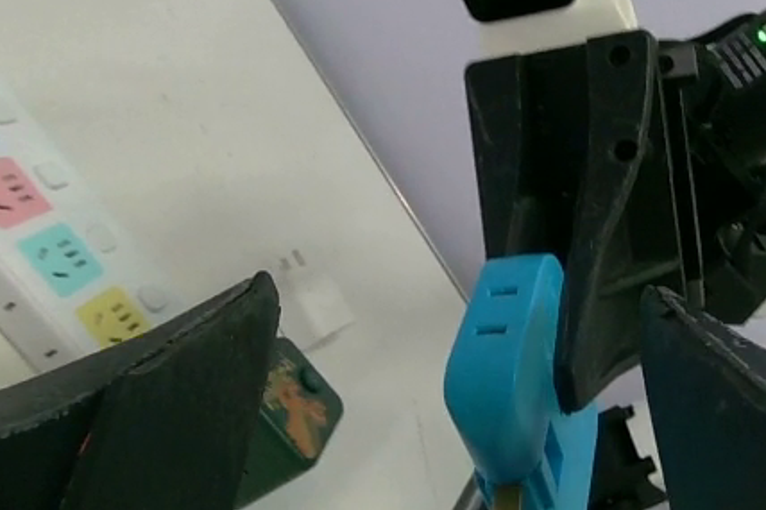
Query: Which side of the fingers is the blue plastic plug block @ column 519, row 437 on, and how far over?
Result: right 0.014 m
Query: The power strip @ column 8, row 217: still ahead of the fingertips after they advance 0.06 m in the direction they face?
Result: yes
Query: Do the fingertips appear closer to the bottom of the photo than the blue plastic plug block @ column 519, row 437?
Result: no
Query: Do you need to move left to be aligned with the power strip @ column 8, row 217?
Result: yes
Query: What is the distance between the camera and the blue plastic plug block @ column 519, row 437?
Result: around 0.146 m
